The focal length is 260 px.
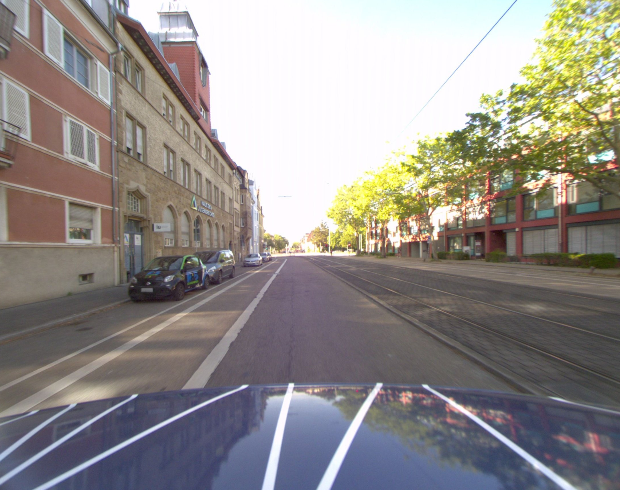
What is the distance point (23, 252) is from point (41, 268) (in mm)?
794

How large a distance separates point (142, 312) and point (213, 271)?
4799 mm

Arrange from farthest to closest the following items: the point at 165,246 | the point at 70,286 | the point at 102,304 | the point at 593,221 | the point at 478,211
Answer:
the point at 478,211 > the point at 593,221 > the point at 165,246 > the point at 70,286 > the point at 102,304

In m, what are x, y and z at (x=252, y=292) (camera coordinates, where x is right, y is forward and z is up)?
(-2.40, 10.28, -1.93)

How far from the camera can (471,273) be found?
17300mm

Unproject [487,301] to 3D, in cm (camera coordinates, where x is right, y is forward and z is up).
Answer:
(500, 781, -161)

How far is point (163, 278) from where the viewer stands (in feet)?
26.6

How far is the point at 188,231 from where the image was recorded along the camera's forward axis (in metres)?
20.4

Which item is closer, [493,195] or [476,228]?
[493,195]

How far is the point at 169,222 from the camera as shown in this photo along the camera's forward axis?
17.2 metres

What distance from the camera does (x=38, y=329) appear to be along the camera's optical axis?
18.1ft

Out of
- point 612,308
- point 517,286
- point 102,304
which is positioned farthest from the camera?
point 517,286

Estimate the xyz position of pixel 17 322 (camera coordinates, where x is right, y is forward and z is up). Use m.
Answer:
(-7.36, 5.93, -1.94)

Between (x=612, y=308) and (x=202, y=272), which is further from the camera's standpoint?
(x=202, y=272)

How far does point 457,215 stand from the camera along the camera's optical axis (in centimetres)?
3419

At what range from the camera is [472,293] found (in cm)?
899

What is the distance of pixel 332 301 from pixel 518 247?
24.5 meters

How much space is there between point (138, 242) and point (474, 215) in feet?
109

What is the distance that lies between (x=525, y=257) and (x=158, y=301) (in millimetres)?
26486

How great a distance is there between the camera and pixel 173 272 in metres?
8.70

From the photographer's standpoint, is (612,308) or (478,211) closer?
(612,308)

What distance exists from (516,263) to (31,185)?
30918mm

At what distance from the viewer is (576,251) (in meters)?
20.5
